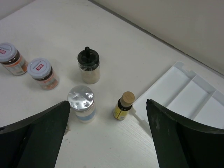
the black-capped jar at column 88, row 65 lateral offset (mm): left by 59
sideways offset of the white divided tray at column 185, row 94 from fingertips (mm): right by 263
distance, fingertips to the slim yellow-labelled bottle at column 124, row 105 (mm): 173
